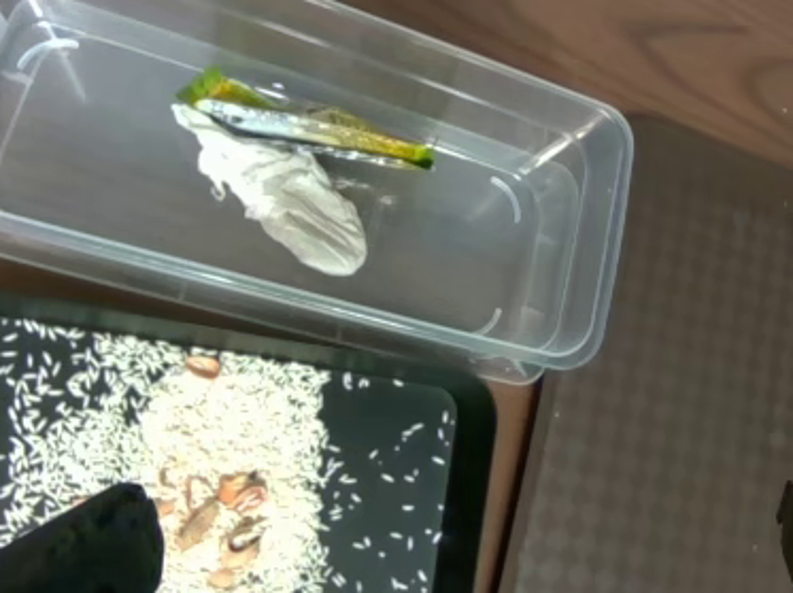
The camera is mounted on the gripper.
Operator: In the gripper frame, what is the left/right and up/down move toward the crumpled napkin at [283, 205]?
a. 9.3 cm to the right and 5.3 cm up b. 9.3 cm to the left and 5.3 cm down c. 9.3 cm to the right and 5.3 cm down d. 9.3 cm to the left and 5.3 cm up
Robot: b
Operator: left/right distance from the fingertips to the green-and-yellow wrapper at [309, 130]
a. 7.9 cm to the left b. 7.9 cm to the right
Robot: a
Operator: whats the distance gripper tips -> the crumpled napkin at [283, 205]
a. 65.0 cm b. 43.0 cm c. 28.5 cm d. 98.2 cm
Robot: c
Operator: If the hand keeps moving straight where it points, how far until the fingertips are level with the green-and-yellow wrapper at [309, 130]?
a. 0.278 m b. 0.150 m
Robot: a
